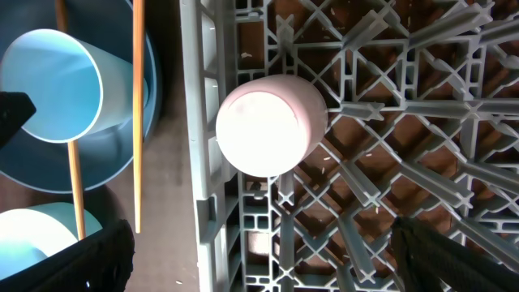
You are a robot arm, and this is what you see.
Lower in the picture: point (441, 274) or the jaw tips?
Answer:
point (441, 274)
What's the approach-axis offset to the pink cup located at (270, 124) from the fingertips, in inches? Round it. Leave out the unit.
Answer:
3
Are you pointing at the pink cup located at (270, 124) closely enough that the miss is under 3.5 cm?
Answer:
yep
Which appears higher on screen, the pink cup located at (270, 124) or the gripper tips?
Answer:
the pink cup located at (270, 124)
